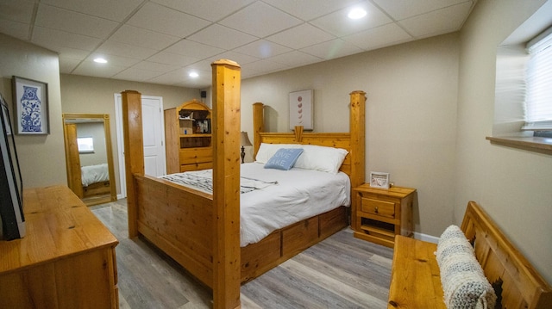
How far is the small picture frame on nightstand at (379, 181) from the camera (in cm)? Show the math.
Opposite edges: (369, 180), (389, 180)
Actual size: about 24.4 cm
Apparent size = 389 - 369 = 20 px
Focal length: about 260 px
Distance = focal length * actual size / apparent size = 260 * 24.4 / 20 = 317.2 cm
